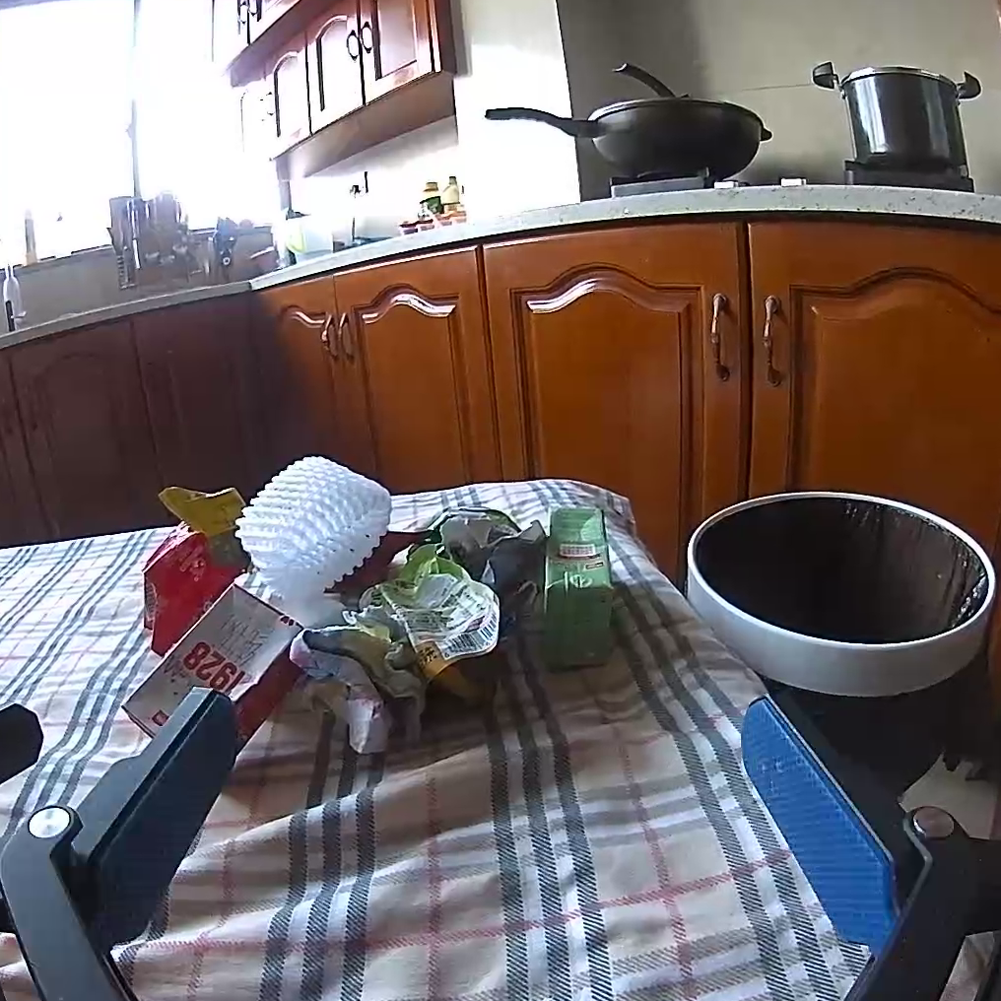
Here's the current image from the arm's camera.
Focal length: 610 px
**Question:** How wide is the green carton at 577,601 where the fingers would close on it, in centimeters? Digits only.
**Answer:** 3.2

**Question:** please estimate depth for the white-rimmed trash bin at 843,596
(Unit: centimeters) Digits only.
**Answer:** 40.9

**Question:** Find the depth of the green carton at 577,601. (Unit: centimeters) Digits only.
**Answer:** 28.0

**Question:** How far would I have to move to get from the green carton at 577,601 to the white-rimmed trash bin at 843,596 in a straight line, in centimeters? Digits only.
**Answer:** 26.8

